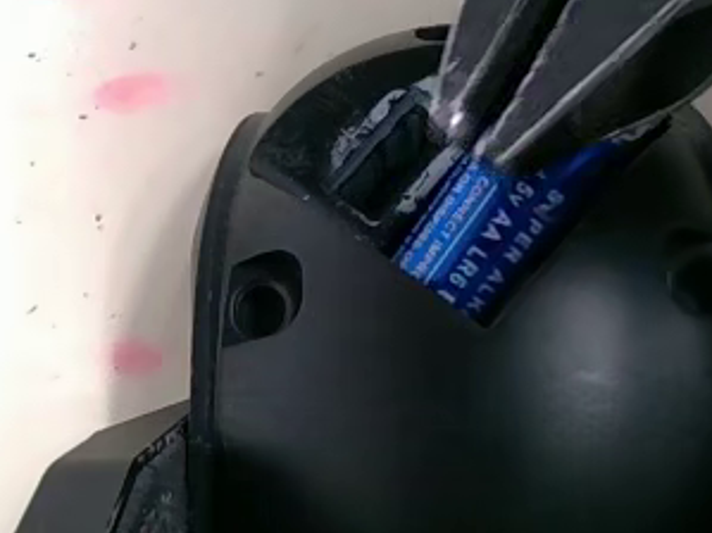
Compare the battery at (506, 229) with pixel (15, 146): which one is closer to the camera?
The battery at (506, 229) is nearer the lens.
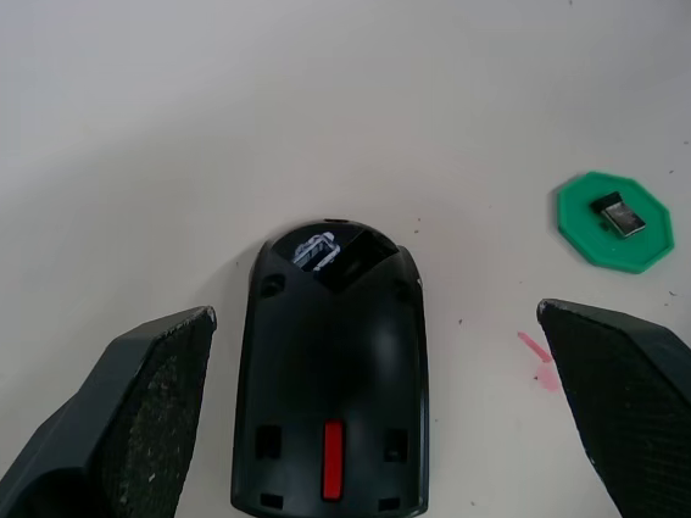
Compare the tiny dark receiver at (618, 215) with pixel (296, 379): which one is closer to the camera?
Pixel (296, 379) is nearer the lens.
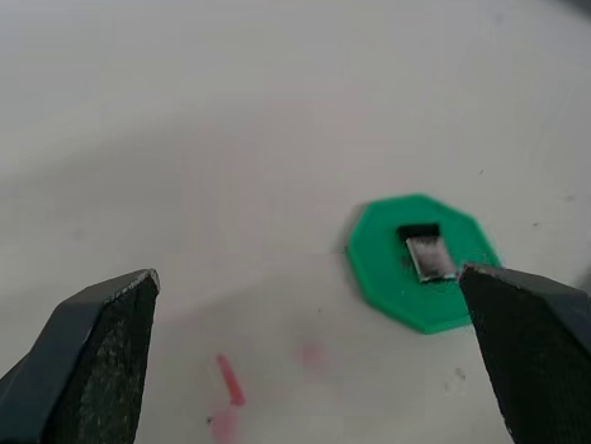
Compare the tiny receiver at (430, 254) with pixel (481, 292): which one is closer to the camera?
Pixel (481, 292) is nearer the lens.
